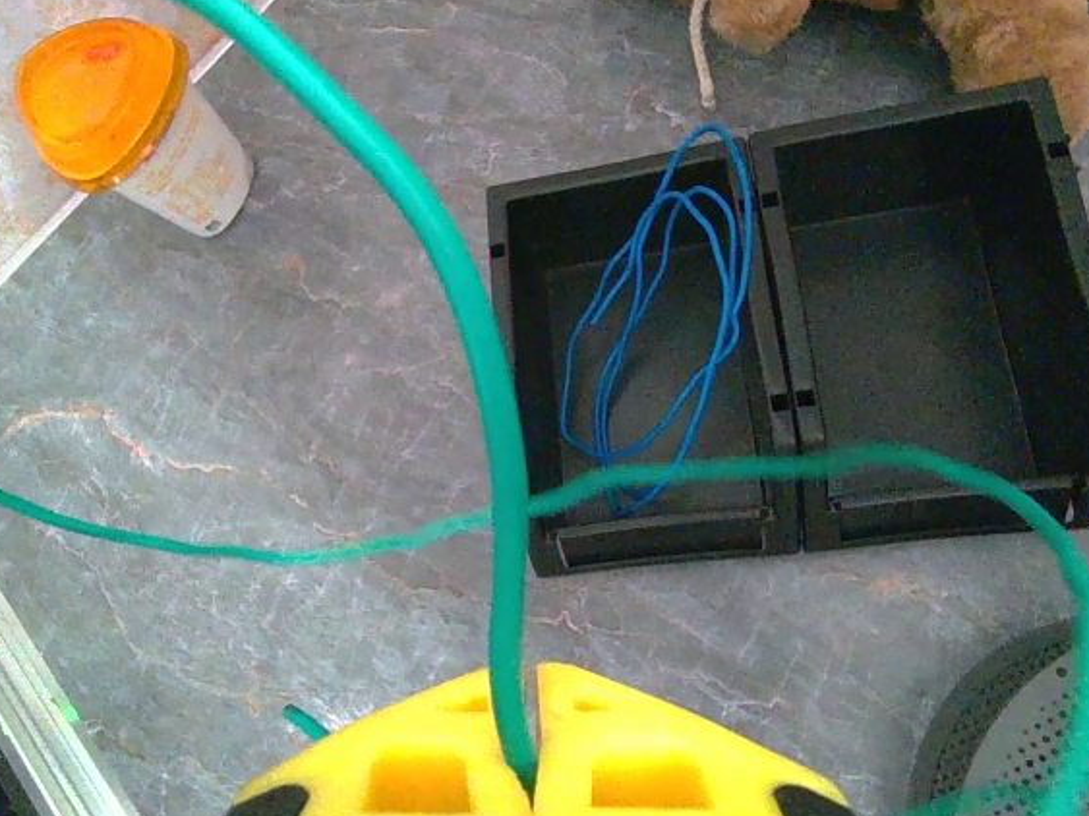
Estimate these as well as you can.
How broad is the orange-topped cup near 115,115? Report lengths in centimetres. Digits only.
8.8
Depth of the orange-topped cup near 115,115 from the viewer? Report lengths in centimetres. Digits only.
38.9
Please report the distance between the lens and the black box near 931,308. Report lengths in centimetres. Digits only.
37.0
